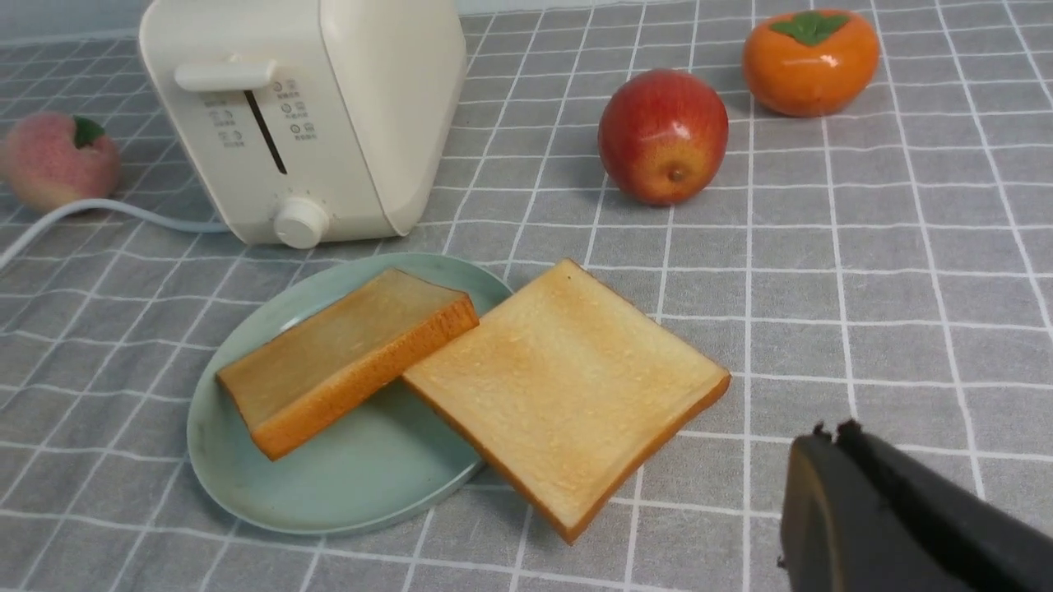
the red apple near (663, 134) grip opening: 8 cm
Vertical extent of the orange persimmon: 6 cm
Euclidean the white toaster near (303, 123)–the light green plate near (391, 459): 19 cm
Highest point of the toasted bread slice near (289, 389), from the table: 6 cm
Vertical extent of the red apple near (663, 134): 8 cm
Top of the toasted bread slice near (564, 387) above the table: 4 cm
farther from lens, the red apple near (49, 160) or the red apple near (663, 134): The red apple near (49, 160)
